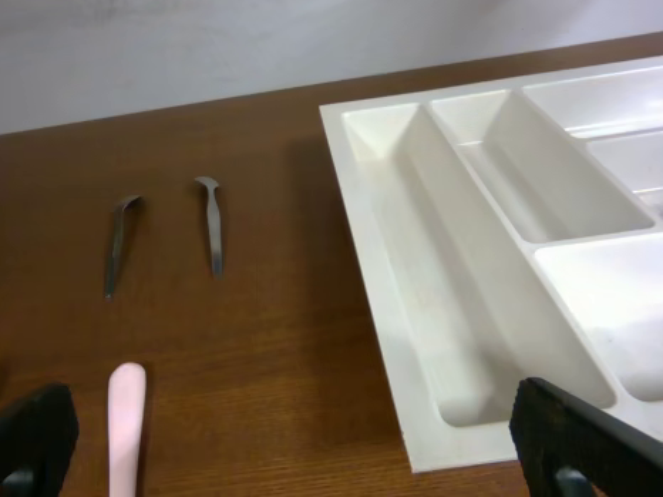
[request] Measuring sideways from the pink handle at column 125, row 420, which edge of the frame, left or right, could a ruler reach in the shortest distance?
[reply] left
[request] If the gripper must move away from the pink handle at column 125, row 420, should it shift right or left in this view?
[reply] right
